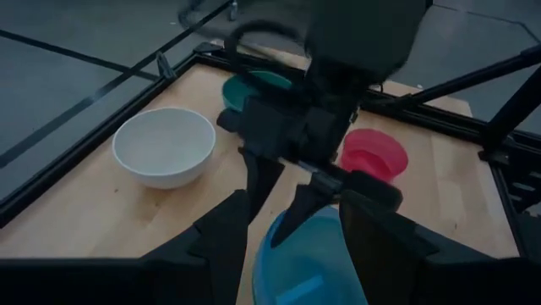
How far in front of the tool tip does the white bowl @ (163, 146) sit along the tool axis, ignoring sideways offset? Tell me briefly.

Around 14.0 inches forward.

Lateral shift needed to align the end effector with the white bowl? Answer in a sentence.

That's 7.9 inches left.

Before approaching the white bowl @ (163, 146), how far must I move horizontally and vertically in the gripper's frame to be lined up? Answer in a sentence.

Shift 7.9 inches left and 3.6 inches down.

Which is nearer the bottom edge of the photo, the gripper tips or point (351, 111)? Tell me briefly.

The gripper tips are nearer the bottom of the photo than point (351, 111).

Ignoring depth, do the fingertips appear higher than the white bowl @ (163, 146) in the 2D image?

No.

